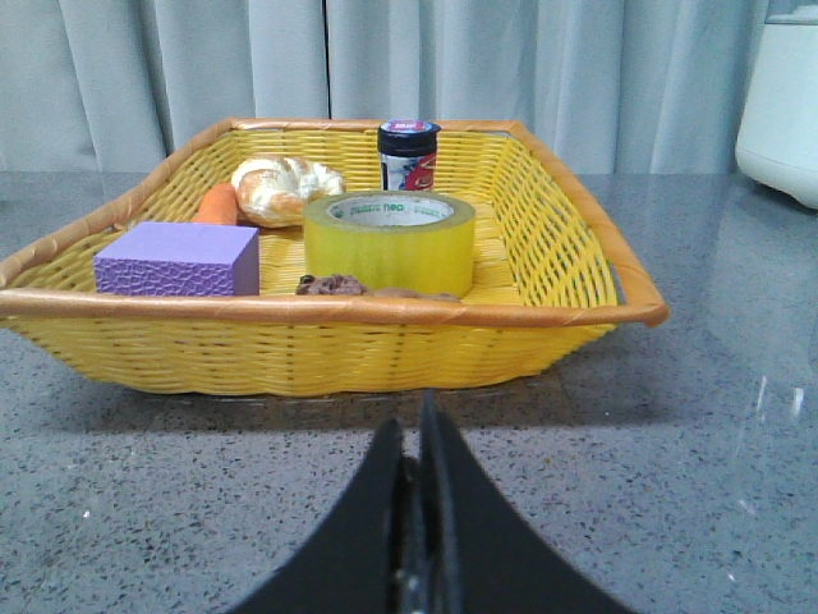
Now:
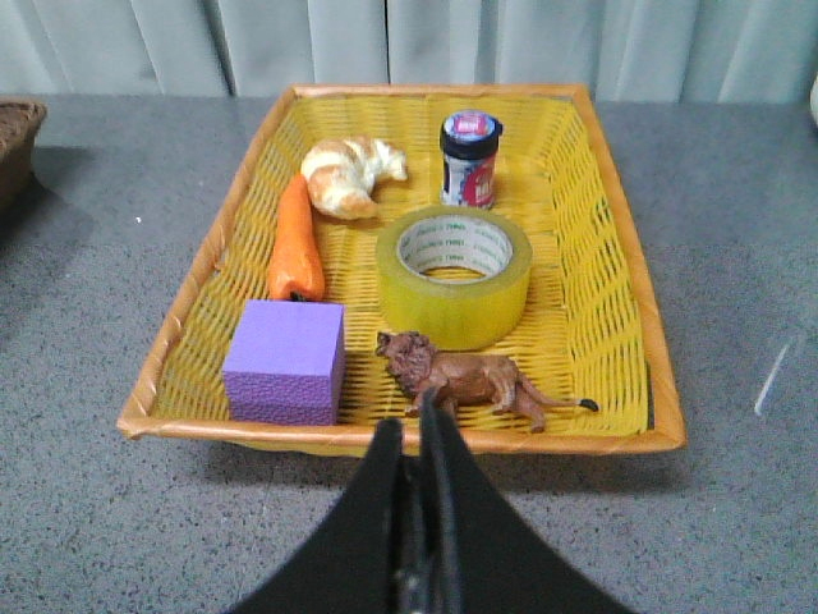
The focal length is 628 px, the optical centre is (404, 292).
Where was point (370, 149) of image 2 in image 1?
[305, 165]
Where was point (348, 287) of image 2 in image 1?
[274, 277]
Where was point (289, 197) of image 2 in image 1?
[213, 192]
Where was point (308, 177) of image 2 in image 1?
[237, 184]
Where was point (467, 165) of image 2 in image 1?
[405, 163]
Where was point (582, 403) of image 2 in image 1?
hidden
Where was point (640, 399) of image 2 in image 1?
[608, 295]
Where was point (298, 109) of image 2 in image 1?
[233, 139]
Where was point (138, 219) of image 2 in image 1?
hidden
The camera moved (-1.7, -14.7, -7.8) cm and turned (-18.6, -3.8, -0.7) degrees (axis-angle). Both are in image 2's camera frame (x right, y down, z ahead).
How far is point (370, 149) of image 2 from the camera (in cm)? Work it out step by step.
Same point in image 1: (305, 165)
Lens distortion: small
Without the rotation = (305, 165) rotated by (18.6, 3.8, 0.7) degrees = (341, -70)
Disparity in y = -70 − 149 = -219 px
Pixels from centre = -70 − 292 = -362 px
Depth = (focal length × move down − pixels from centre × move ahead) ÷ disparity = (628 × (-14.7) − (-362) × (-7.8)) ÷ (-219) = (-9231.6 − 2823.6) ÷ (-219) = -12055.2 ÷ (-219) = 55.0 cm
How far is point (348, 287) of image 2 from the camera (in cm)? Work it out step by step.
Same point in image 1: (274, 277)
Lens distortion: small
Without the rotation = (274, 277) rotated by (18.6, 3.8, 0.7) degrees = (312, 64)
Disparity in y = 64 − 287 = -223 px
Pixels from centre = 64 − 292 = -228 px
Depth = (focal length × move down − pixels from centre × move ahead) ÷ disparity = (628 × (-14.7) − (-228) × (-7.8)) ÷ (-223) = (-9231.6 − 1778.4) ÷ (-223) = -11010 ÷ (-223) = 49.4 cm
